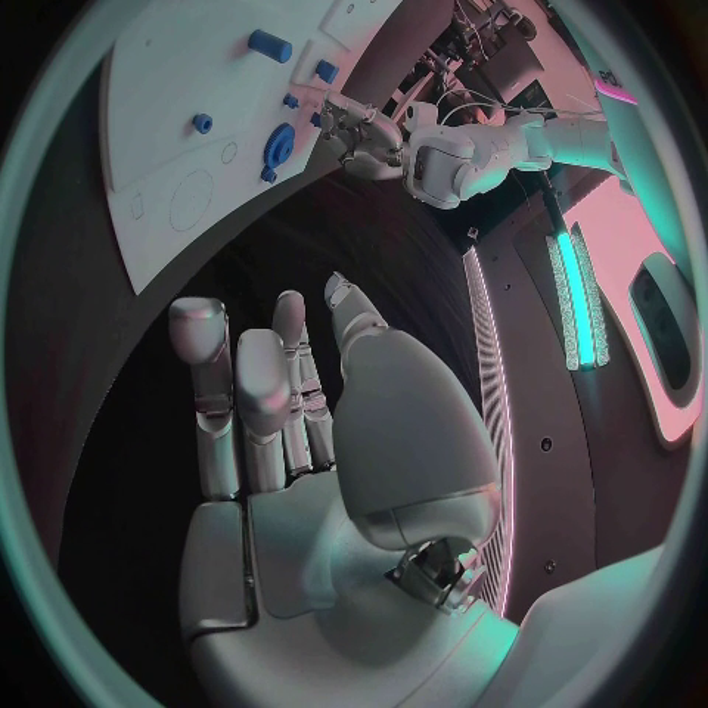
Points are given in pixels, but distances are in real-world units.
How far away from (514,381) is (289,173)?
1.636m

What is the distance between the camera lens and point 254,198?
1.003ft

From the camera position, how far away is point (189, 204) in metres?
0.152

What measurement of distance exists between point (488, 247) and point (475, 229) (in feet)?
1.000

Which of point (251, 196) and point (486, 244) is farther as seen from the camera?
point (486, 244)

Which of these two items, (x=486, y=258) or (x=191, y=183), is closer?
(x=191, y=183)

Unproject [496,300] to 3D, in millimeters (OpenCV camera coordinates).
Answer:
(1493, -435, 1660)

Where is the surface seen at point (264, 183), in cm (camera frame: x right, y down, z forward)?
(-14.2, -23.2, 27.3)

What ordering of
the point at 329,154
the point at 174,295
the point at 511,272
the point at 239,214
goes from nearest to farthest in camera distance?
the point at 174,295, the point at 239,214, the point at 329,154, the point at 511,272

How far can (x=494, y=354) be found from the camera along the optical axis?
1408 millimetres

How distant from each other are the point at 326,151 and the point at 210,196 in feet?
1.225

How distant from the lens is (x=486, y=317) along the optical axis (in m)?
1.673

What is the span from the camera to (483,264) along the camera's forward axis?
206.5cm

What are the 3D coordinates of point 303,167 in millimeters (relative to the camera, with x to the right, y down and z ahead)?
(-100, -328, 358)

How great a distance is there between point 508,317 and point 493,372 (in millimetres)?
482

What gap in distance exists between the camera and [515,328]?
133.2 centimetres

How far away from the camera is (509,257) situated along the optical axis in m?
1.711

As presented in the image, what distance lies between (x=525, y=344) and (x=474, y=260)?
1373 millimetres

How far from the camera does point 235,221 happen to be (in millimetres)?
288

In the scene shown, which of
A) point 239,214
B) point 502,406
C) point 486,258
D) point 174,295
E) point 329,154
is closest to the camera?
point 174,295

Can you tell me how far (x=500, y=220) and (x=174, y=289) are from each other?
10.821 feet

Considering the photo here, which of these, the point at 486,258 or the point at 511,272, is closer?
the point at 511,272

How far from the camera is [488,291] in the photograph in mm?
1802
